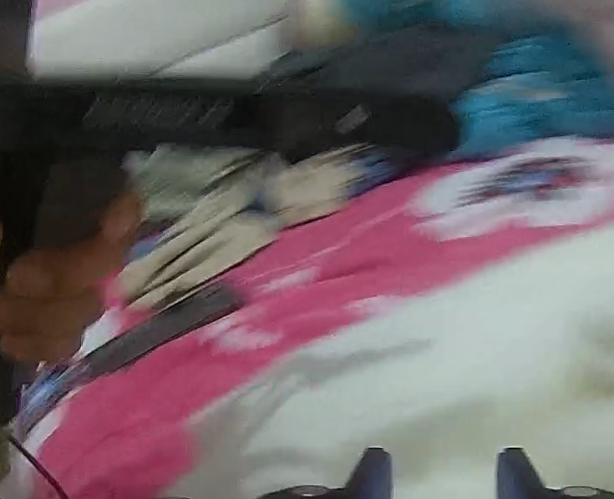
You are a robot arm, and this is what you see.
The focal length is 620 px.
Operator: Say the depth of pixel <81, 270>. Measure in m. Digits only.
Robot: 0.181
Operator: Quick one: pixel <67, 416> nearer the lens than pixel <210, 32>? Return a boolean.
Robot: True
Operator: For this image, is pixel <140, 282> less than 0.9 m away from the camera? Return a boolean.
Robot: True
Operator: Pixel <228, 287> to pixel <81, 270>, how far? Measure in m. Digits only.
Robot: 0.412
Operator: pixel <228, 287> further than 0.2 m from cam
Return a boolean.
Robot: True
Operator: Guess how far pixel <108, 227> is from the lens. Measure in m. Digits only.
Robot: 0.184
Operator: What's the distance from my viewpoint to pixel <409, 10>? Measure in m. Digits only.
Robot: 0.819
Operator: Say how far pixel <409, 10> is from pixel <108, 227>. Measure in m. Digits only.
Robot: 0.739
